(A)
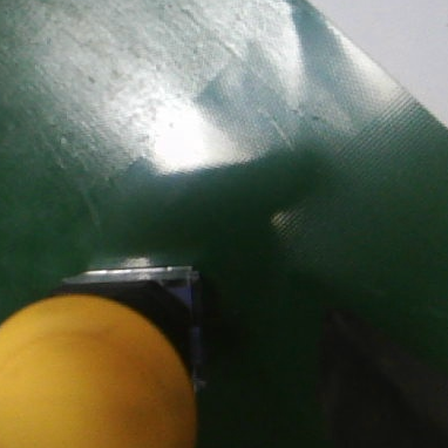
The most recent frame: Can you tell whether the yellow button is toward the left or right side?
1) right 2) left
2) left
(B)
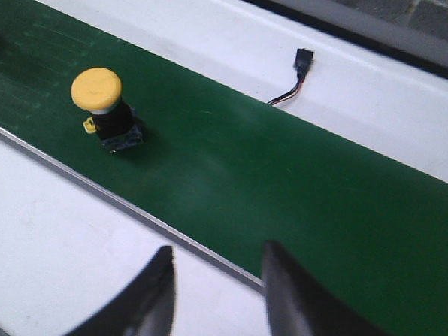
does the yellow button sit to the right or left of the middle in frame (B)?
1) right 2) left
2) left
